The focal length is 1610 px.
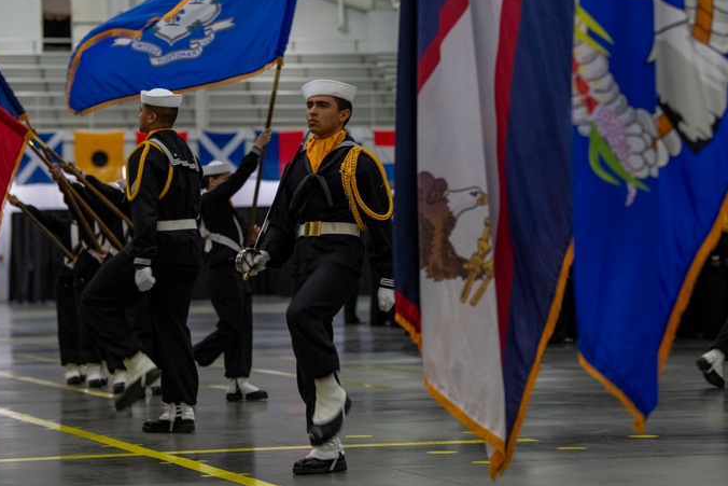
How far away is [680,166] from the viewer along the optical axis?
474 cm

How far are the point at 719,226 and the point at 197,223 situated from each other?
212 inches

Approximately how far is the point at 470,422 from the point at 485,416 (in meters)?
0.06

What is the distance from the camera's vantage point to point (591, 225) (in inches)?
186

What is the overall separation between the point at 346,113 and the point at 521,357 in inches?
118

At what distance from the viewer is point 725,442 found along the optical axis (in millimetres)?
8238

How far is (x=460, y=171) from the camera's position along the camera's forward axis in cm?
515

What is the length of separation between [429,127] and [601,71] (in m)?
0.74

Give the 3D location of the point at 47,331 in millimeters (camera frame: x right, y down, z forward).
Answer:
(-4512, 1261, 22881)

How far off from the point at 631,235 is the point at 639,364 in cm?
38

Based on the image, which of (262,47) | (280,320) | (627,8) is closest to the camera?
(627,8)

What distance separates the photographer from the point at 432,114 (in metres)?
5.23

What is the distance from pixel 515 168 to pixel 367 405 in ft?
18.8

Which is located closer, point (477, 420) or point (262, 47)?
point (477, 420)

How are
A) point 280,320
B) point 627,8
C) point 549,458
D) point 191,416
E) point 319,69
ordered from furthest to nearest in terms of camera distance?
point 319,69 → point 280,320 → point 191,416 → point 549,458 → point 627,8

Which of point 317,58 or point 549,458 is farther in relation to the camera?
point 317,58

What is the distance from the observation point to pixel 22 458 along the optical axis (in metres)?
8.05

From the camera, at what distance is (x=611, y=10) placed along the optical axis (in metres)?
4.71

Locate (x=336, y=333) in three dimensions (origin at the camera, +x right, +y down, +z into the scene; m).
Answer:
(-0.35, 1.16, 20.65)

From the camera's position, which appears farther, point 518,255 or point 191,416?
point 191,416

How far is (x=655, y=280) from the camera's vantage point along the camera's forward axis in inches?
186

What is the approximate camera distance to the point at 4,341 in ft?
66.4

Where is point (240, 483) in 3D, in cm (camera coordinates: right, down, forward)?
(-54, 105, 701)
